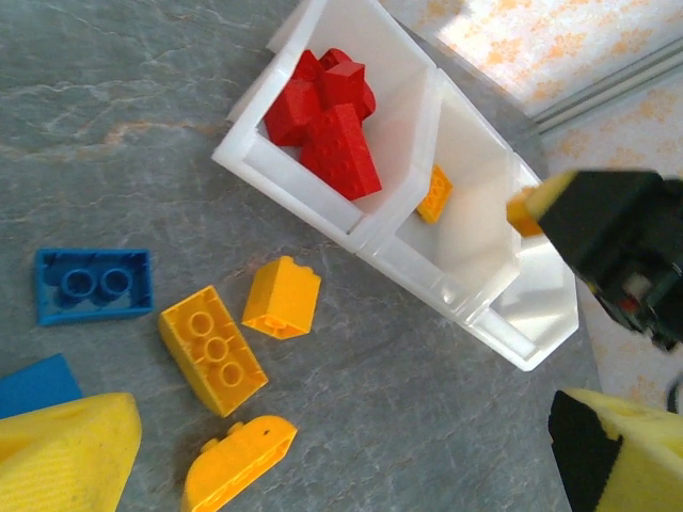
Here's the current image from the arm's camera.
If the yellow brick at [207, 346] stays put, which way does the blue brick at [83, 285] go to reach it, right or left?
Right.
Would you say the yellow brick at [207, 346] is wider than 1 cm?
Yes.
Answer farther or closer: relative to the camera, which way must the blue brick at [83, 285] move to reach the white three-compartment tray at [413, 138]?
Farther.
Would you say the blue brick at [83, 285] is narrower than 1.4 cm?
No.
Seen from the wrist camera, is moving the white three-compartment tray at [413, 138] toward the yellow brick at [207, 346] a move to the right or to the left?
Left.
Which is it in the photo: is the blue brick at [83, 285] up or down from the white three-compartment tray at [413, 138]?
Down.
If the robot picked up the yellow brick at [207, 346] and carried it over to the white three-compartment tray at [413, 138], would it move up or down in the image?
Up.
